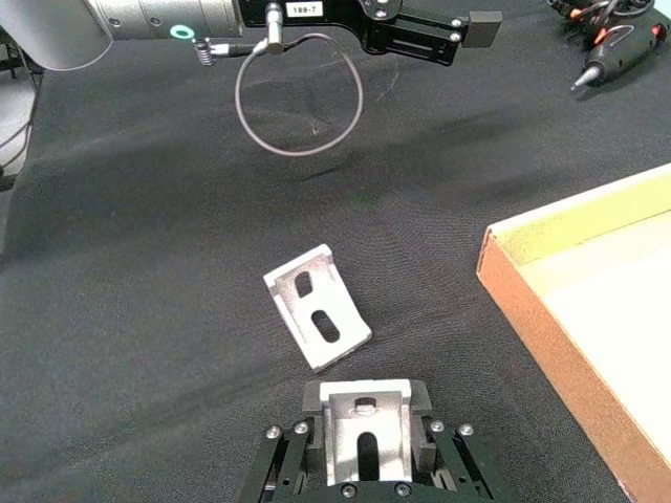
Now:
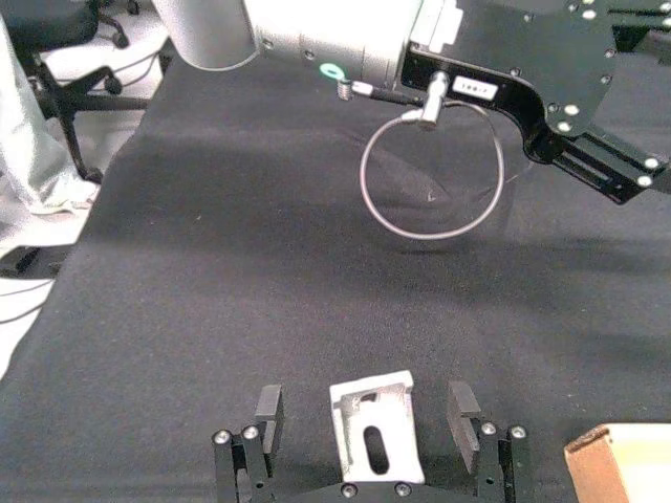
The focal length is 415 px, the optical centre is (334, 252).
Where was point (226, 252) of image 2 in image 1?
[148, 230]
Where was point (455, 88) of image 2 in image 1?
[289, 14]
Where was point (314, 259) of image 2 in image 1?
[229, 210]
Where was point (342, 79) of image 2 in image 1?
[195, 40]
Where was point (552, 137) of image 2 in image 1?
[376, 27]
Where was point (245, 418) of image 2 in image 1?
[209, 348]
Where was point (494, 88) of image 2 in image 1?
[320, 4]
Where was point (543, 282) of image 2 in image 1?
[427, 164]
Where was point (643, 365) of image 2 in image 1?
[519, 195]
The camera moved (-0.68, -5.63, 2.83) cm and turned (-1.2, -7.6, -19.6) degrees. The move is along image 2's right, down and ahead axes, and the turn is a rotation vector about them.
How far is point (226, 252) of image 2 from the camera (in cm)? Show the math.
Match in image 1: (148, 230)
Lens distortion: small
Without the rotation = (148, 230) rotated by (1.2, 7.6, 19.6) degrees = (228, 173)
Disparity in y = 173 - 252 = -79 px
Pixels from centre = 173 - 252 = -79 px
Depth = (focal length * move down - pixels from centre * move ahead) / disparity = (415 * (-5.63) - (-79) * 2.83) / (-79) = (-2336.45 - (-223.57)) / (-79) = -2112.88 / (-79) = 26.7 cm
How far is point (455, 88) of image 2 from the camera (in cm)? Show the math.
Match in image 1: (289, 14)
Lens distortion: small
Without the rotation = (289, 14) rotated by (1.2, 7.6, 19.6) degrees = (428, 9)
Disparity in y = 9 - 88 = -79 px
Pixels from centre = 9 - 252 = -243 px
Depth = (focal length * move down - pixels from centre * move ahead) / disparity = (415 * (-5.63) - (-243) * 2.83) / (-79) = (-2336.45 - (-687.69)) / (-79) = -1648.76 / (-79) = 20.9 cm
